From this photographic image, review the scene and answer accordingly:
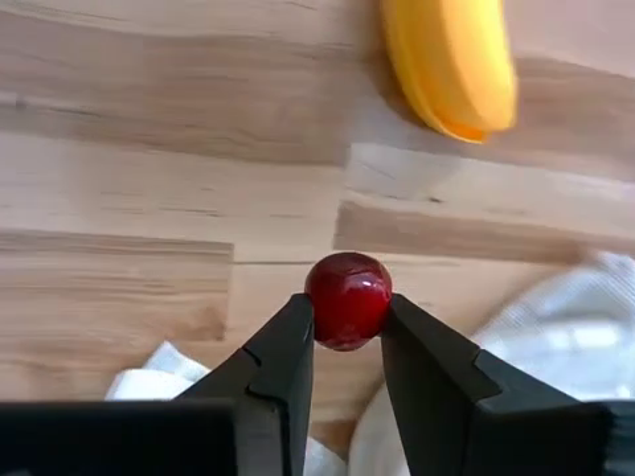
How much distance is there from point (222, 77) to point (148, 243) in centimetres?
6.6

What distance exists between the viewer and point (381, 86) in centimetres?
16.0

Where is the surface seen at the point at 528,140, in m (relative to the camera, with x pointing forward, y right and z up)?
(0.182, 0.090, 0.041)

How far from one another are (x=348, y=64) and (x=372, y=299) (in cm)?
9.5

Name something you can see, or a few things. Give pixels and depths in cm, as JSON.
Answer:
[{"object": "small red berry", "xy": [349, 298], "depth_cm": 9.5}]

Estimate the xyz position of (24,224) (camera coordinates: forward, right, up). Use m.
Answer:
(0.147, -0.101, 0.005)

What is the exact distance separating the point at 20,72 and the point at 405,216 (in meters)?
0.144

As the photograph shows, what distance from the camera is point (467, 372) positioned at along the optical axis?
66 millimetres

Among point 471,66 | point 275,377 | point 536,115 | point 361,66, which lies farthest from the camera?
point 536,115

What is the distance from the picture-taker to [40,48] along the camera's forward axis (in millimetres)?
131

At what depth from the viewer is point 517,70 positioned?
17.0cm

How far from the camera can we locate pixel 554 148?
18.7 cm

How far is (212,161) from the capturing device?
0.508 ft

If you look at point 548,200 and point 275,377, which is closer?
point 275,377

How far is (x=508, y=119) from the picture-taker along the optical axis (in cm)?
15.0

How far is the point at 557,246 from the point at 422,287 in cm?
7.1

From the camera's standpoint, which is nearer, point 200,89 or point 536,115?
point 200,89

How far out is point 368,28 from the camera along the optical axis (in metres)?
0.151
